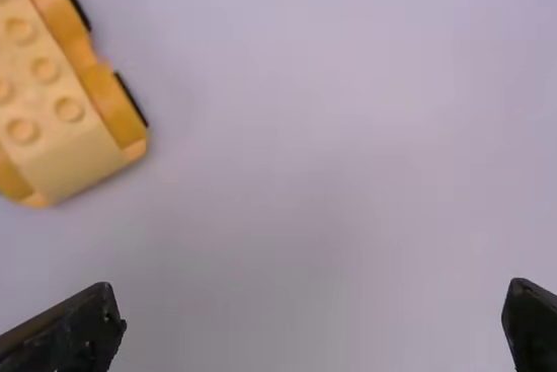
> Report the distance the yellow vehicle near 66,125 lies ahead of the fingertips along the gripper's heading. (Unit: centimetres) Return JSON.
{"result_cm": 5.9}
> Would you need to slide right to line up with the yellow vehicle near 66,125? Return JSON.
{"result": false}
